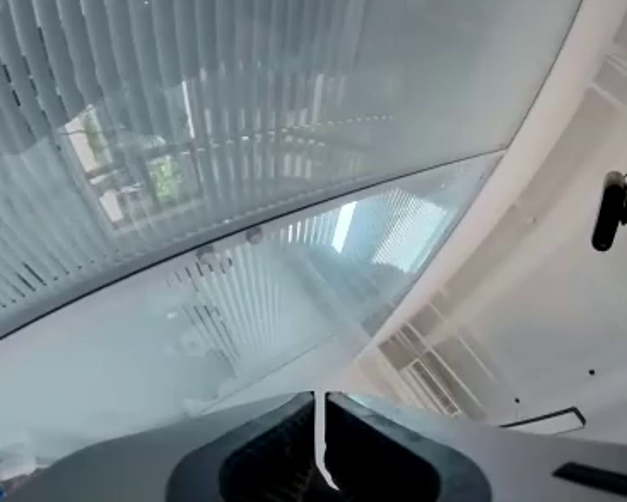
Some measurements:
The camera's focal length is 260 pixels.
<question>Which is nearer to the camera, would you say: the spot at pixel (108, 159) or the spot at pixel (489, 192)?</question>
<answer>spot at pixel (108, 159)</answer>
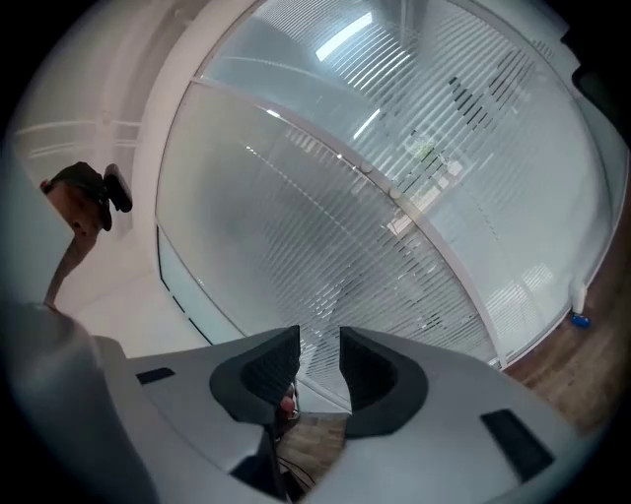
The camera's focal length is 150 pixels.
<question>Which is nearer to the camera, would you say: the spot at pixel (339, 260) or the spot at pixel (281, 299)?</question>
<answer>spot at pixel (339, 260)</answer>
